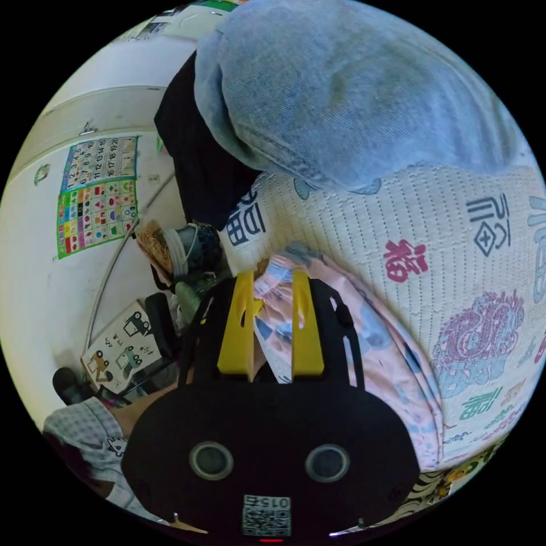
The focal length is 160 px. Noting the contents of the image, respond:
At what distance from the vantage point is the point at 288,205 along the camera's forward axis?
0.179m

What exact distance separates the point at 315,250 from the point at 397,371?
181mm

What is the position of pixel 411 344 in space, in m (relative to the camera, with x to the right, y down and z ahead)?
(0.148, 0.073, 0.128)

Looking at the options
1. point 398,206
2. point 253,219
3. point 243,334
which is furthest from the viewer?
point 253,219

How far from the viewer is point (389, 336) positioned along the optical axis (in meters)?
0.144

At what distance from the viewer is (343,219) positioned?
0.478ft

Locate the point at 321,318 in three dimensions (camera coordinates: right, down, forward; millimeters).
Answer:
(24, 21, 81)

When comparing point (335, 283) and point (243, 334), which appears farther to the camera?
point (335, 283)

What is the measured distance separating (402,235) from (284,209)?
0.132 m

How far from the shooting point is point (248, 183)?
19.2 centimetres

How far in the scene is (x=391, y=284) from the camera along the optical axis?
0.133 m

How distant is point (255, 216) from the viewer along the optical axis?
0.702 ft

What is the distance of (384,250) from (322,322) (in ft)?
0.341

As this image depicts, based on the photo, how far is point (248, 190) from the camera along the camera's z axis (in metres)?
0.202

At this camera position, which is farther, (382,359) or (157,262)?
(157,262)

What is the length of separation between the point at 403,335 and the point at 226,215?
0.928 feet

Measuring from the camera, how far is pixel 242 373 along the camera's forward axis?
0.060 meters

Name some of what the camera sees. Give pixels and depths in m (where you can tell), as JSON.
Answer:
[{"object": "denim", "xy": [352, 85]}, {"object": "pants", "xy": [387, 369], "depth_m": 0.153}, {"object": "cover", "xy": [398, 228], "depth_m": 0.114}]
